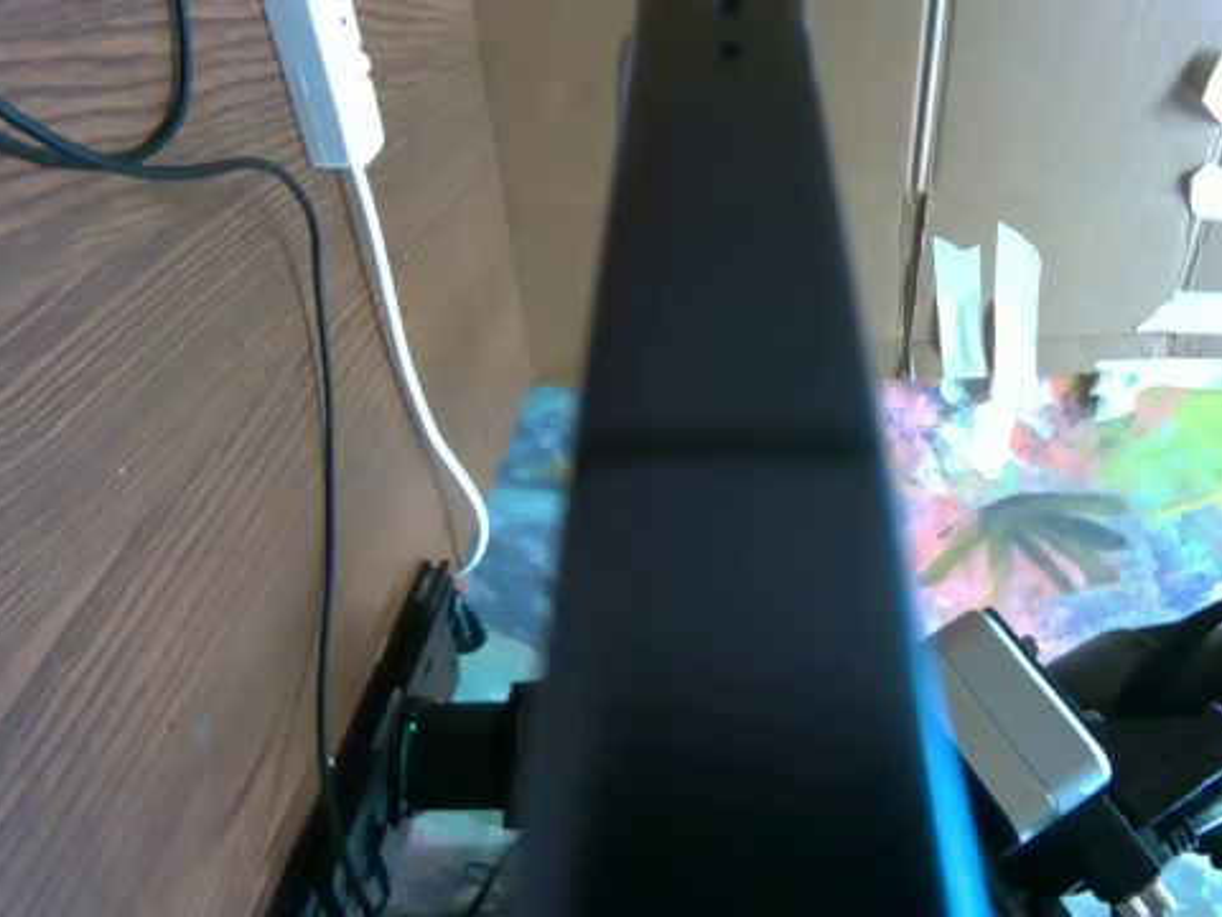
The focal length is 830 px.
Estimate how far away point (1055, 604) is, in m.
1.161
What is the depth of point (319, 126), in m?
0.441
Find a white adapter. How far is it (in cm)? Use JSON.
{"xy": [347, 118], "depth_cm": 44.5}
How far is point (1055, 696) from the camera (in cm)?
16.4
